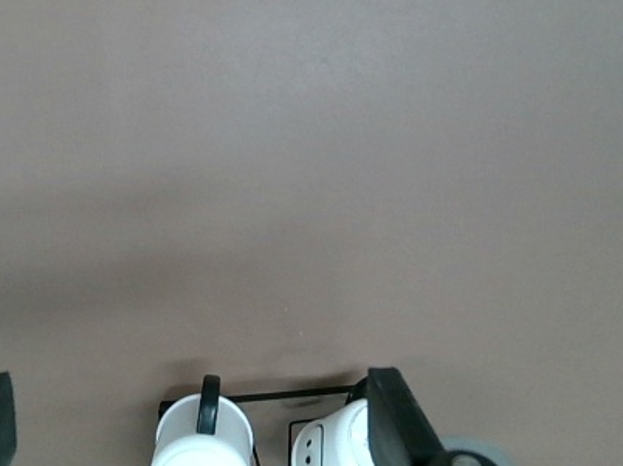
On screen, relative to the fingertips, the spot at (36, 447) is lower.
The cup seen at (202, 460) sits 35.9 centimeters from the gripper's fingertips.
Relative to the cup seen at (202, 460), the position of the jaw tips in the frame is higher.
